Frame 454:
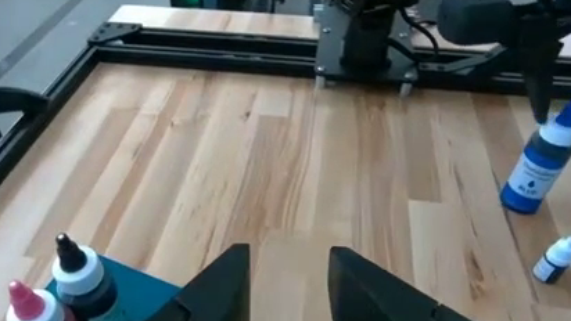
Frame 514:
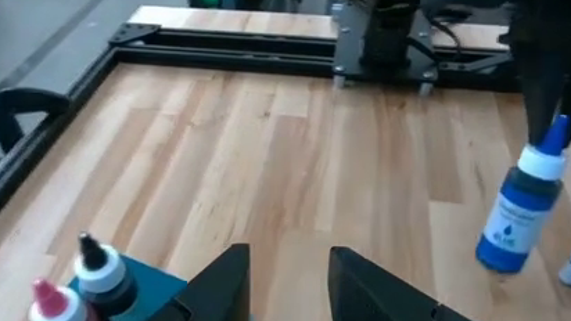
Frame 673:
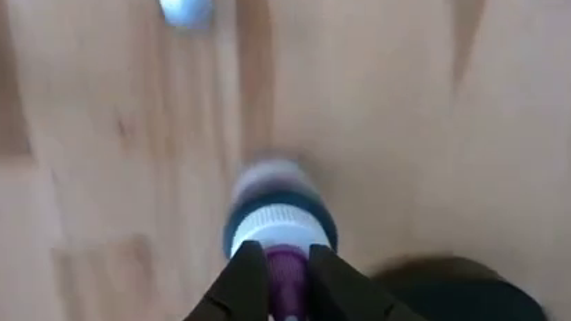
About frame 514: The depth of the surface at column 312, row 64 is 595 mm.
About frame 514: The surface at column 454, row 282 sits 368 mm from the camera.
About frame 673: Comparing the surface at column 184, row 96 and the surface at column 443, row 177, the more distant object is the surface at column 443, row 177.
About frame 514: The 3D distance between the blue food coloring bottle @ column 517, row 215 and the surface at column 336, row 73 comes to 313 mm.
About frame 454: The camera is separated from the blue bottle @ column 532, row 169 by 400 mm.
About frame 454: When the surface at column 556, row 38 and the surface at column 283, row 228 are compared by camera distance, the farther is the surface at column 283, row 228.
